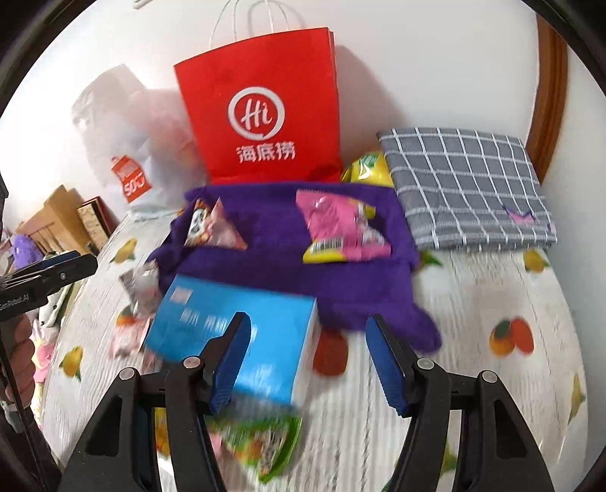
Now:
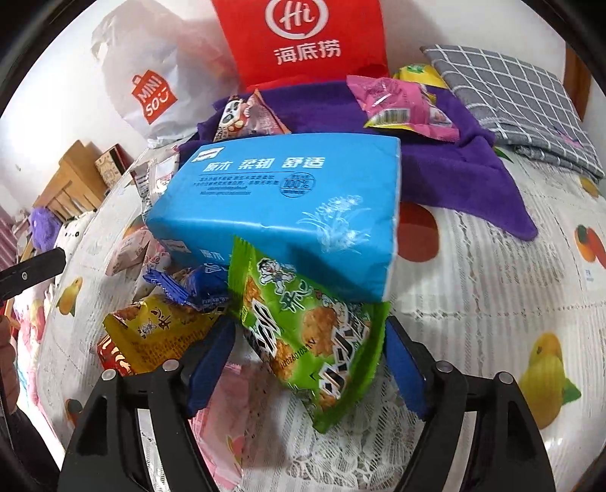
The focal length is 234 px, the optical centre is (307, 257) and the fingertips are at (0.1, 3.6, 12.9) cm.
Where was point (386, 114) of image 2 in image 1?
[322, 244]
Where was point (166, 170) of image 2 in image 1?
[149, 284]
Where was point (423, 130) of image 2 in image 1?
[355, 255]
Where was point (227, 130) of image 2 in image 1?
[195, 241]
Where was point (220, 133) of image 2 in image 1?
[189, 242]
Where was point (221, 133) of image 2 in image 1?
[189, 241]
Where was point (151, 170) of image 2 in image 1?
[137, 279]
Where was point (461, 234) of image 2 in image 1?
[366, 354]
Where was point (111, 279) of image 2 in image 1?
[113, 360]
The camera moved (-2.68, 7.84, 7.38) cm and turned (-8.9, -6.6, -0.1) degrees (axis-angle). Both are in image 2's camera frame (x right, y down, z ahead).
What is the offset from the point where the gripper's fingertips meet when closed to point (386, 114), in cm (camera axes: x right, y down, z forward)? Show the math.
In image 1: (322, 244)
Lens distortion: too large to triangulate
Depth by eye ≈ 17.8 cm
Right of the camera ≈ 7.3 cm
Down from the camera ≈ -13.2 cm
From the fingertips = (right, down, depth) − fingertips = (7.3, -13.2, 17.8) − (0.1, 3.6, 12.9) = (7.2, -16.8, 4.9) cm
Between the fingers? no
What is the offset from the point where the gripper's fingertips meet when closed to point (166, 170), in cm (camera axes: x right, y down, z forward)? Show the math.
In image 1: (149, 284)
Lens distortion: too large to triangulate
Depth by eye ≈ 18.9 cm
Right of the camera ≈ -14.0 cm
Down from the camera ≈ -8.6 cm
From the fingertips = (right, down, depth) − fingertips = (-14.0, -8.6, 18.9) − (0.1, 3.6, 12.9) = (-14.1, -12.2, 6.0) cm
Between the fingers? no
